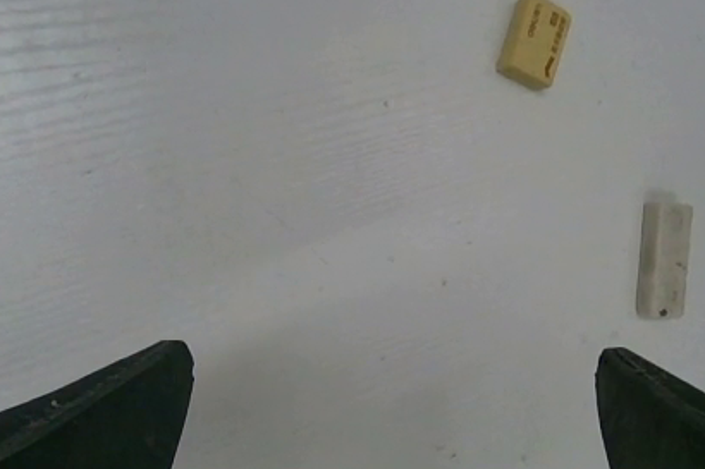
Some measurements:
I'm about to grab the yellowish eraser at (530, 57). How wide is it? Report lengths in centimetres. 2.4 cm.
What is the longest dimension of the yellowish eraser at (530, 57)? Report lengths in centimetres. 3.4 cm.
